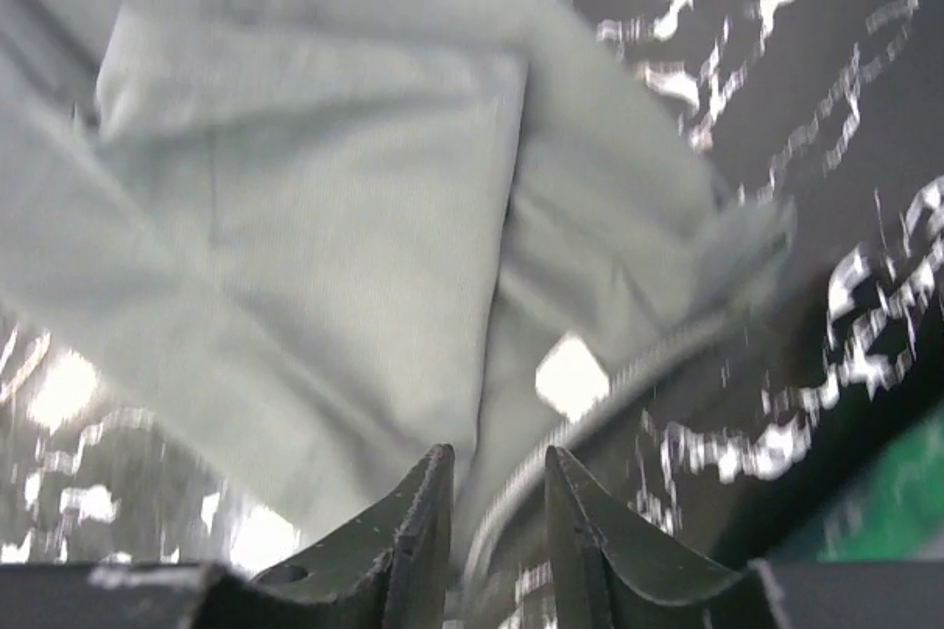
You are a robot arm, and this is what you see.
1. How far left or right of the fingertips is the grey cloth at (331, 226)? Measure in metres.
0.066 metres to the left
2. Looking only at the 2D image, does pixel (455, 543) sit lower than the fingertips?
yes
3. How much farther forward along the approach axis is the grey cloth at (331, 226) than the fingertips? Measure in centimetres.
approx. 11.9 centimetres
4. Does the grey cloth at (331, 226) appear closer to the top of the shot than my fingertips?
yes
